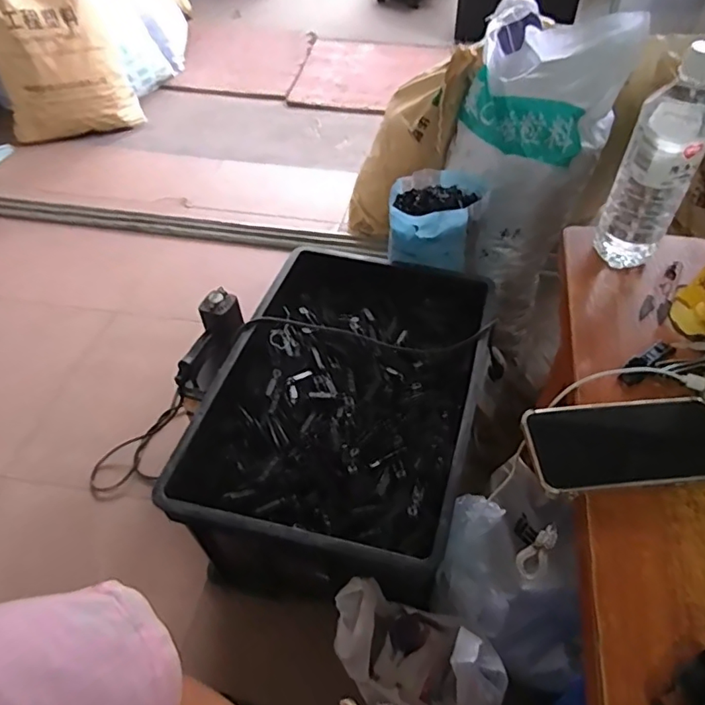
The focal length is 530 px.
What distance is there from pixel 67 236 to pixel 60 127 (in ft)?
2.104

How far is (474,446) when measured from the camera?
3.710 ft

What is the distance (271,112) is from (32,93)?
2.782ft

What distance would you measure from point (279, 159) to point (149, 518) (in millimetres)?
1500

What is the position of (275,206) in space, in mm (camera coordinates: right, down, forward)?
(-259, -496, 1900)

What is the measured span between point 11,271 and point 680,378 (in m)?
1.775

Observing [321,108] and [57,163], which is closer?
[57,163]

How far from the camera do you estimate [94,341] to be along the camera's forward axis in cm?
144.7

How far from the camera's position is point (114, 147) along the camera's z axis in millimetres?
2166

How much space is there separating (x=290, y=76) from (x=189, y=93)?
17.83 inches

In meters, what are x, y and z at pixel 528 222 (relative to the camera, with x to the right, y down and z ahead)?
(0.376, -0.274, 1.116)

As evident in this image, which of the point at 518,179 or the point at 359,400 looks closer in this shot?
the point at 359,400

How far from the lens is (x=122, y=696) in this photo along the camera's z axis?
9.41 inches

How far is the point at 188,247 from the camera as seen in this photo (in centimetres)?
167.7

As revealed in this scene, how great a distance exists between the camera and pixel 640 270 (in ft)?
1.912

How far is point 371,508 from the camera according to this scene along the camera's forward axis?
0.770 metres

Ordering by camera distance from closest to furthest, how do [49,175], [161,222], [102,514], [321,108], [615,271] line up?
1. [615,271]
2. [102,514]
3. [161,222]
4. [49,175]
5. [321,108]

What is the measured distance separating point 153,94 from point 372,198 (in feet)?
4.920

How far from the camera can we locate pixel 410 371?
0.941 m

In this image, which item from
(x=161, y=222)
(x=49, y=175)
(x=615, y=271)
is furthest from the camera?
(x=49, y=175)

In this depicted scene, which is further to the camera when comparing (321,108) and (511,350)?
(321,108)

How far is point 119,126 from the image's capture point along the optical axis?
7.204 ft

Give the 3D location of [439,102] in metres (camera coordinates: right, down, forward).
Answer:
(0.192, -0.533, 1.171)
